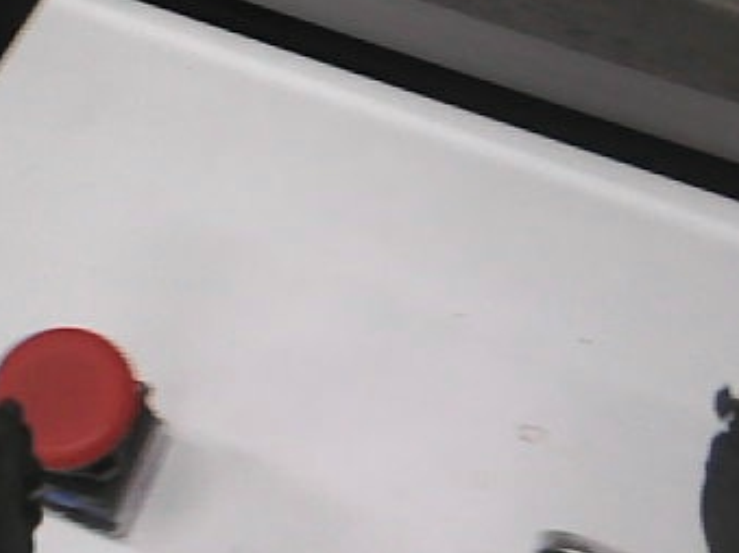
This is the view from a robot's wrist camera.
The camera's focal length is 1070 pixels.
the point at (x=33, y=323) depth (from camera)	0.363 m
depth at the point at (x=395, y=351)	0.364 m
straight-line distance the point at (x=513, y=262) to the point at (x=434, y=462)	0.081 m
